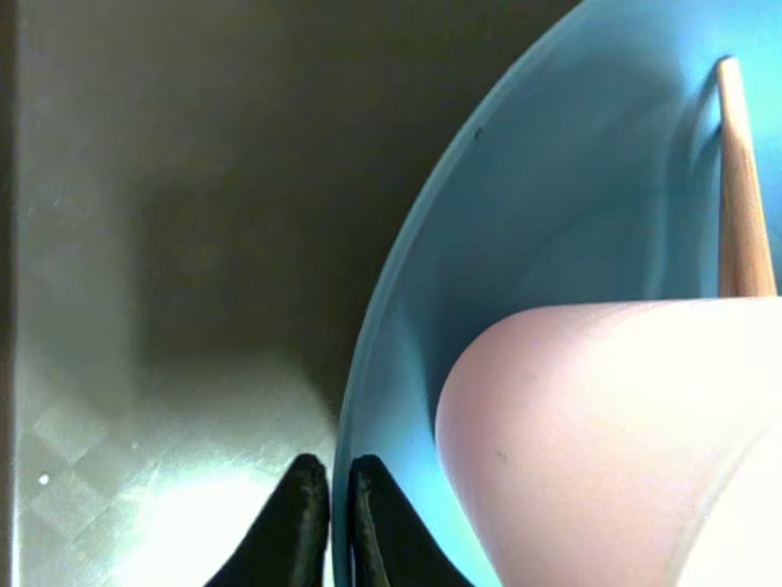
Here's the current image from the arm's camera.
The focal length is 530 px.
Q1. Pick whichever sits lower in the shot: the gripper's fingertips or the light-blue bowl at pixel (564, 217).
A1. the gripper's fingertips

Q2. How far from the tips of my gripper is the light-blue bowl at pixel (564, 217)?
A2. roughly 7.8 cm

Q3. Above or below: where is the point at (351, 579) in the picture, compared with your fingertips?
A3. below

